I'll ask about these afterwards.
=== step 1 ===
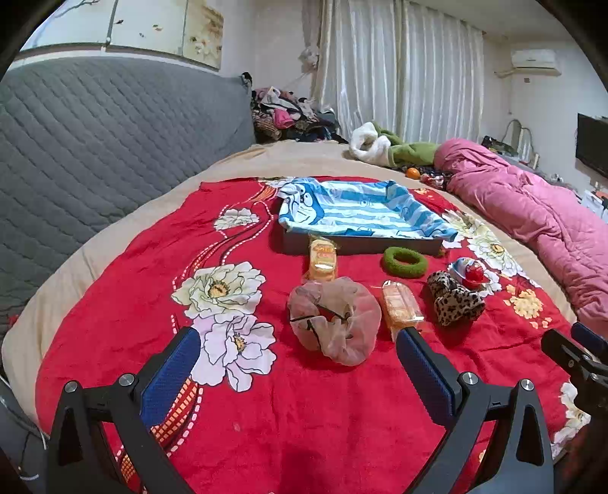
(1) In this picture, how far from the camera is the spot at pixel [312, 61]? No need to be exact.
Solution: That's 197 cm.
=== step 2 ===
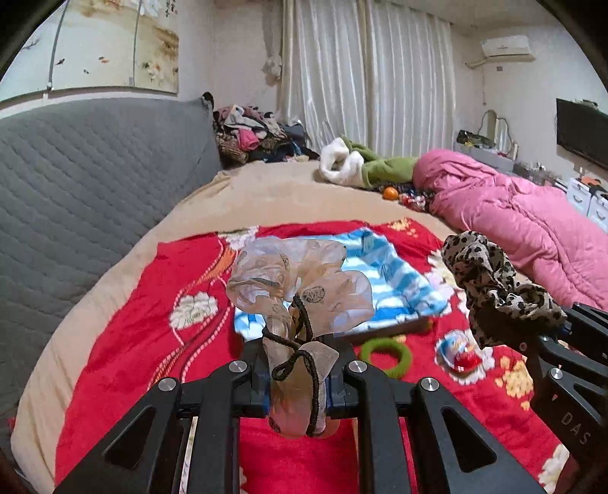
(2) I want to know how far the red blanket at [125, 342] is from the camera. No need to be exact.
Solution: 31 cm or so.
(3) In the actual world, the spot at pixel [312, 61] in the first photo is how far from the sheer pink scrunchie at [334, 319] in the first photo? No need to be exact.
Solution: Around 293 cm, point to point.
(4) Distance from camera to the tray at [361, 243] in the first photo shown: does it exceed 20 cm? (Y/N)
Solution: Y
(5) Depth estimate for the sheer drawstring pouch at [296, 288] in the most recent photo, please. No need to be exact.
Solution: It's 10 cm away.
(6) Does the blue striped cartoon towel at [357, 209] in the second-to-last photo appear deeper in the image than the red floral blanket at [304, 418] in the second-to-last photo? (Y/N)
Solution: Y
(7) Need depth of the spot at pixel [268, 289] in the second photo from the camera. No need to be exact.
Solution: Approximately 10 cm.
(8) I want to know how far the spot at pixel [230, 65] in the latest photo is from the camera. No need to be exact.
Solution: 191 cm from the camera.
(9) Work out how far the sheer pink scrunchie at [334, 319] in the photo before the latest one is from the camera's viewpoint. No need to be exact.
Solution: 21 cm from the camera.
